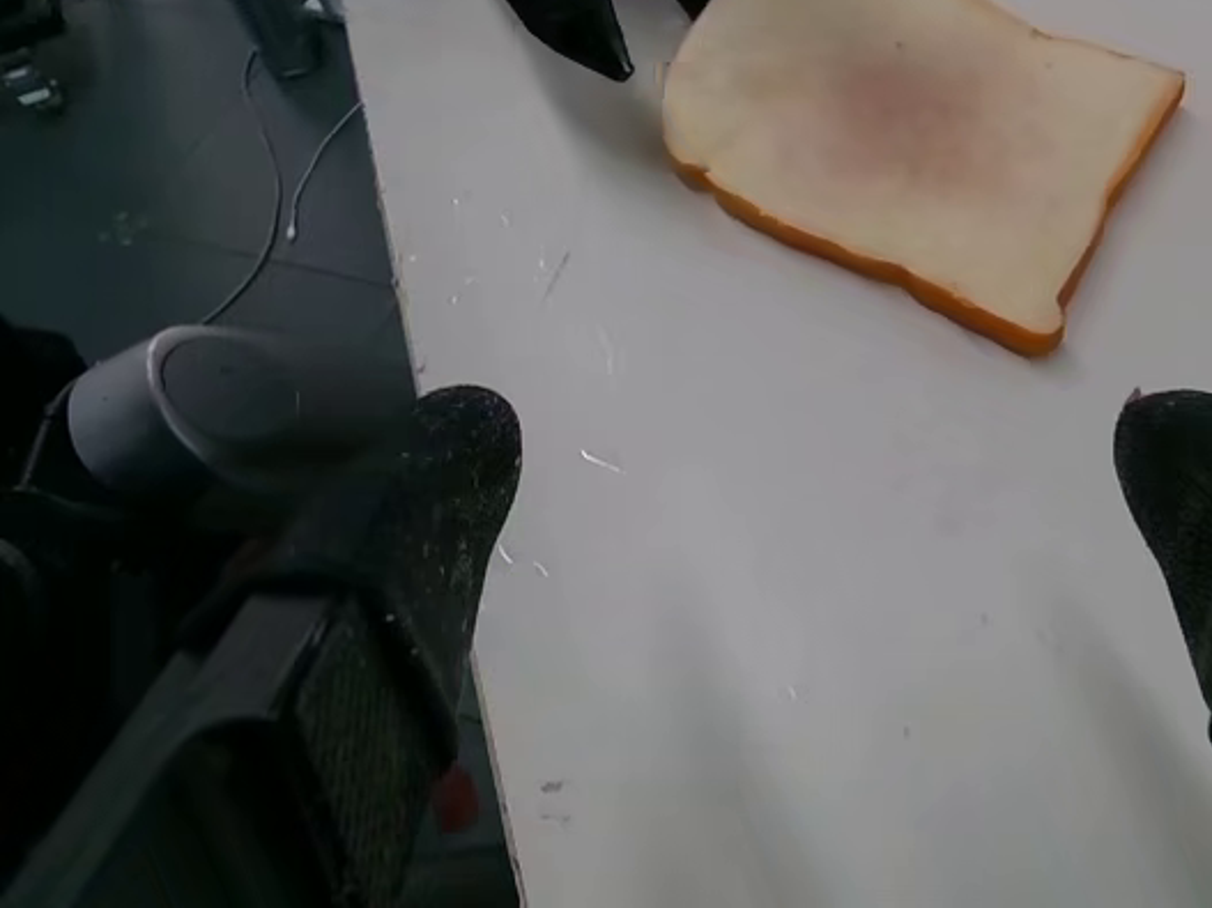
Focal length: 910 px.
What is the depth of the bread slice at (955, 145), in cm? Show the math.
Actual size ≈ 13.7 cm
Edge pixels: (695, 24), (1106, 215)
Size in the image = √((1106 - 695)² + (215 - 24)²) = 453 px
Depth = focal length × actual size / size in the image = 910 × 13.7 / 453 = 27.5 cm
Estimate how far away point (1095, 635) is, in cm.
19.1
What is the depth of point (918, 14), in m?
0.282
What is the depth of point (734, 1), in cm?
29.1
